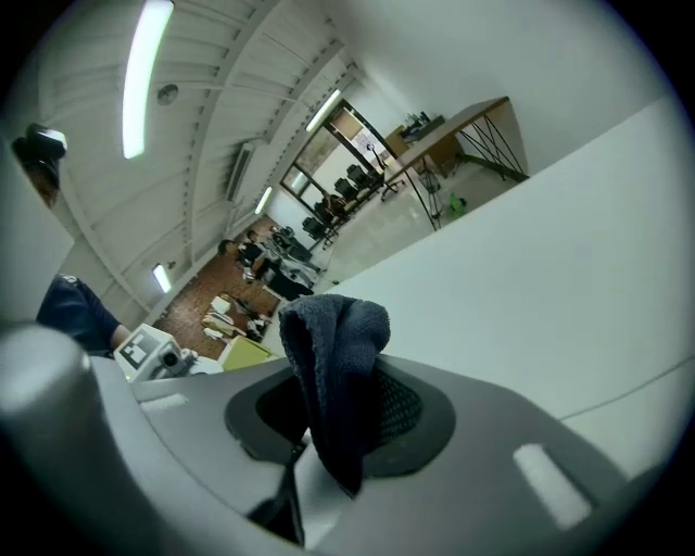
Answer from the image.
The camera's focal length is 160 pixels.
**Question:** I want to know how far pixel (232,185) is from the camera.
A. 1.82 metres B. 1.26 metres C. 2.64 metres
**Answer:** C. 2.64 metres

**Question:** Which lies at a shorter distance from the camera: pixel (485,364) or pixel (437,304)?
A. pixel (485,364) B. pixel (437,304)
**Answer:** A. pixel (485,364)

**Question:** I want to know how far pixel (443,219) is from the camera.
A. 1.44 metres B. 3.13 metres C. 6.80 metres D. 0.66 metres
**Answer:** A. 1.44 metres

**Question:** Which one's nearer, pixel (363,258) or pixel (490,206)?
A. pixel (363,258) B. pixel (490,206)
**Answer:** B. pixel (490,206)

